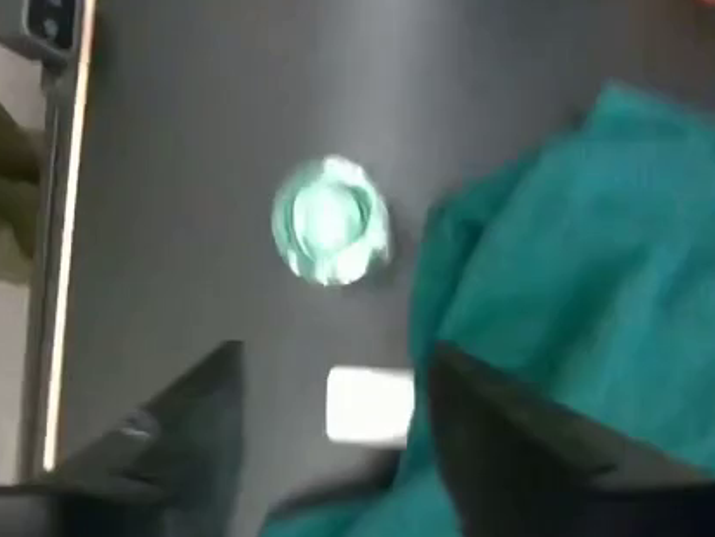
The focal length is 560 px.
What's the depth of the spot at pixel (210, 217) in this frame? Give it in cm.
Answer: 33.3 centimetres.
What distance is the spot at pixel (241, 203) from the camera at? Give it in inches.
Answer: 13.0 inches.
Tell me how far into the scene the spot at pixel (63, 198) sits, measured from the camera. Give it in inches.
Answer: 13.4 inches.
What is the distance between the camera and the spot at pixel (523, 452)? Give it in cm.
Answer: 7.2 centimetres.
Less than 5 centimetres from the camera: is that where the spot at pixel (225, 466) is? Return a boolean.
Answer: False
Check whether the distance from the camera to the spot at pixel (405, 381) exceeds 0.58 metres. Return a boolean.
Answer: False
